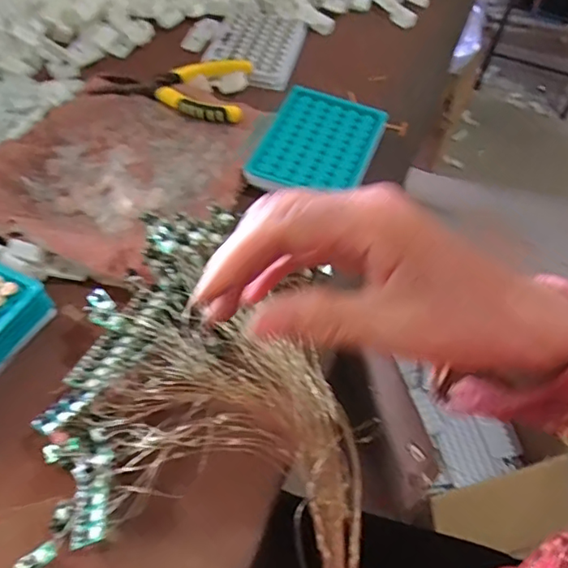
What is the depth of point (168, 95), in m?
0.54
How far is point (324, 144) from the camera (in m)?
0.50
